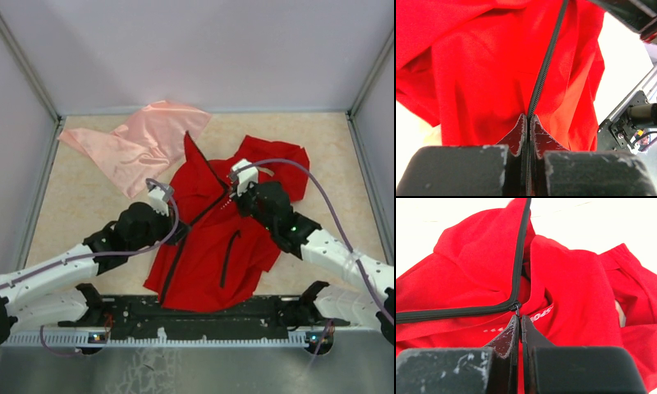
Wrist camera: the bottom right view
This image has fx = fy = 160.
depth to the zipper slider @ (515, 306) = 14.4 cm
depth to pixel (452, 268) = 19.3 cm
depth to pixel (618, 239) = 42.4 cm
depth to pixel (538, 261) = 19.4 cm
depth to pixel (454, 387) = 2.9 cm
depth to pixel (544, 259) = 19.7 cm
